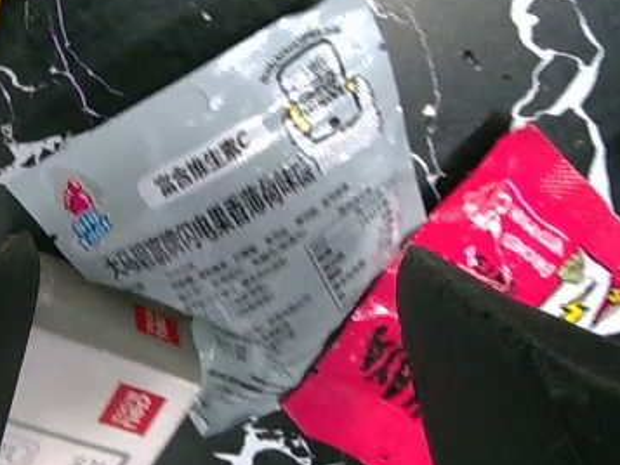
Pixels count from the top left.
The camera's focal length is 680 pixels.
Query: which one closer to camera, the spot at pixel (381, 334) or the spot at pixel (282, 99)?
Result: the spot at pixel (282, 99)
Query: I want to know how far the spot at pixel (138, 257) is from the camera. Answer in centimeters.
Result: 15.6 cm
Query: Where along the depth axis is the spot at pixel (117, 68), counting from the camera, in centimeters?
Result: 15.5 cm
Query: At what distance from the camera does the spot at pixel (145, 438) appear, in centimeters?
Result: 16.6 cm
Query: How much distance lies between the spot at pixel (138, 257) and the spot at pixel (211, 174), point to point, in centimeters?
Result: 2.8 cm
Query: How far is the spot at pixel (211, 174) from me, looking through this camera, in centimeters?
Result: 14.7 cm
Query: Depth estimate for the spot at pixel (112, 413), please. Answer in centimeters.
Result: 16.0 cm
